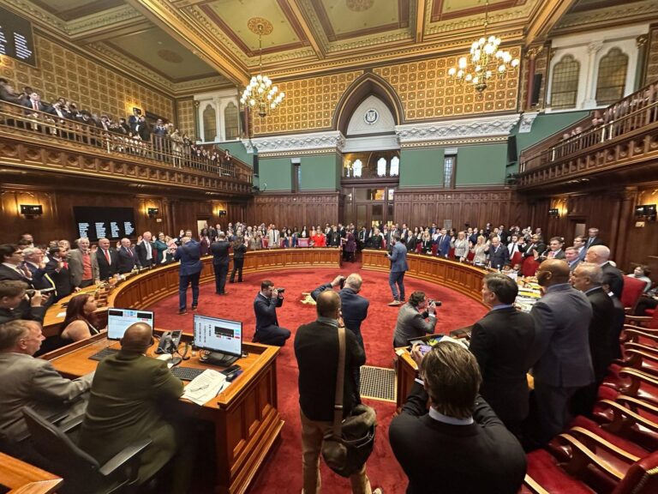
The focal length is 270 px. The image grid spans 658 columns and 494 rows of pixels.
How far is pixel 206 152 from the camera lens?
1290cm

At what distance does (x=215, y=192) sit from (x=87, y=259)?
696cm

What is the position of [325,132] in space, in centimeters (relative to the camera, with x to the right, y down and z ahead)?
(-19, -575, 1358)

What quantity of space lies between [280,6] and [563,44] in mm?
11173

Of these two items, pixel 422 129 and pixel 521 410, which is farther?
pixel 422 129

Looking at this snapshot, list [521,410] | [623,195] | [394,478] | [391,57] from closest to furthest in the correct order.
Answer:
[521,410] → [394,478] → [623,195] → [391,57]

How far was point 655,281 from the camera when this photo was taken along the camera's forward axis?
224 inches

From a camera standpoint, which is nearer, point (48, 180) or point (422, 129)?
point (48, 180)

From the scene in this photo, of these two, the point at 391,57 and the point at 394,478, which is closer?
the point at 394,478

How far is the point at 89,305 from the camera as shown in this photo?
314 cm

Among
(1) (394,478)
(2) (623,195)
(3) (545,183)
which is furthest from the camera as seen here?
(3) (545,183)

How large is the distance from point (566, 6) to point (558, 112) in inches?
150

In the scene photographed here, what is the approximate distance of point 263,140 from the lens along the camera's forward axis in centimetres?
1446

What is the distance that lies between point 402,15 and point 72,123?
463 inches

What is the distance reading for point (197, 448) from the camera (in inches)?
91.3

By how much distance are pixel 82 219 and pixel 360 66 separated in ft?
40.9

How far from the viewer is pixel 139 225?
9.75 m

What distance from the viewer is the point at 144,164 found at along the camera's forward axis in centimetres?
893

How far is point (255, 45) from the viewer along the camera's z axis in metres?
11.9

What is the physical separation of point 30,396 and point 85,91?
1530cm

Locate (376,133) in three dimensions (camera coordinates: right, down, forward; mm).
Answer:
(2489, -5943, 14141)

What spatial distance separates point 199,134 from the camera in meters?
16.0

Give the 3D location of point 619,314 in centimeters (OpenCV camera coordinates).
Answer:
(292, 68, 272)
